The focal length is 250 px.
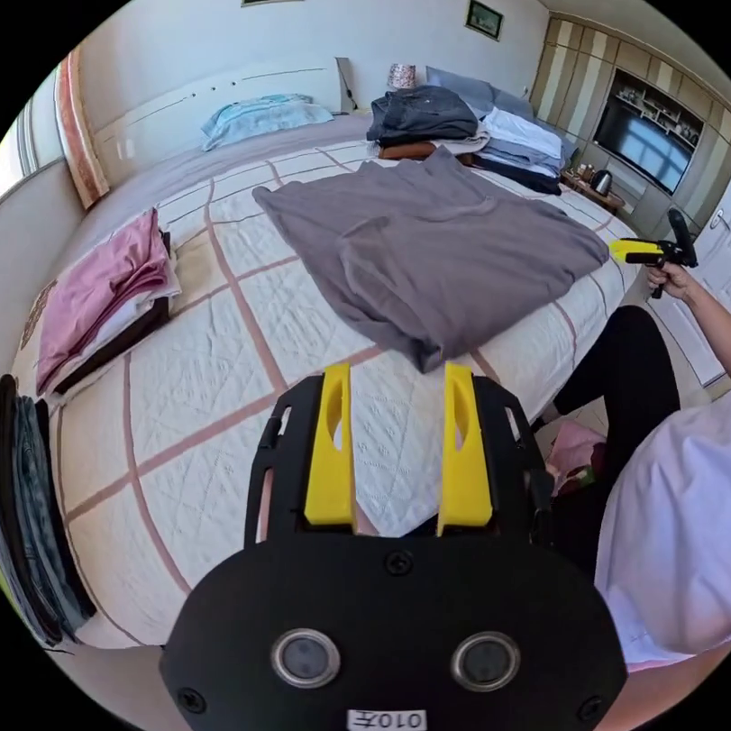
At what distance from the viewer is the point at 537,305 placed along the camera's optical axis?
31.0cm

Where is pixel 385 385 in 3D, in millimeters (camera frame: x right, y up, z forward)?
(20, -20, 255)

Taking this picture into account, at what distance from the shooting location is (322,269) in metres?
0.34

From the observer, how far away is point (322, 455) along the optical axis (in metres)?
0.08

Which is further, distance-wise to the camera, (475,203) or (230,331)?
(475,203)

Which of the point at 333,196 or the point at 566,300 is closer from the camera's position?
the point at 566,300

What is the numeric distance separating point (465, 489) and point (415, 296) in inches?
10.36

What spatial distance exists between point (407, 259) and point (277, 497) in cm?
33.8

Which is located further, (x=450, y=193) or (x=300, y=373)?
(x=450, y=193)

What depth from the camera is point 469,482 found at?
66mm

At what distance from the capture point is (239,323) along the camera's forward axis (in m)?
0.29

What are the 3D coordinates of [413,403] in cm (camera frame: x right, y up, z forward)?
(4.8, -3.8, 24.8)

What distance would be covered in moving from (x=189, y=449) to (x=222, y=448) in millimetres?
40

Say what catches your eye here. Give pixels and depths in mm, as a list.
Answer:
- white quilted bed (222, 361): 263 mm

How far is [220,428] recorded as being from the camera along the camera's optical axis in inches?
8.85

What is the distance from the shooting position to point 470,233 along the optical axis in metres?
0.39

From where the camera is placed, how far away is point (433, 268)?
32.6 centimetres

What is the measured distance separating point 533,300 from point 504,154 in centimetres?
68.5
